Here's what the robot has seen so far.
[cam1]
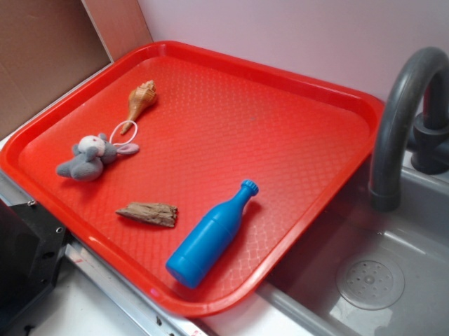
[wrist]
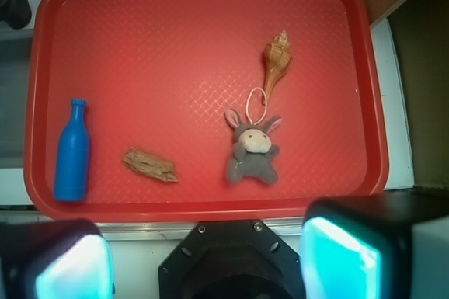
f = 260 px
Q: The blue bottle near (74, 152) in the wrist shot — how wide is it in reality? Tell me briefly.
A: roughly 32 mm
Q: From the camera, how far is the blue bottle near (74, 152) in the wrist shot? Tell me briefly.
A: Roughly 274 mm from the viewpoint.
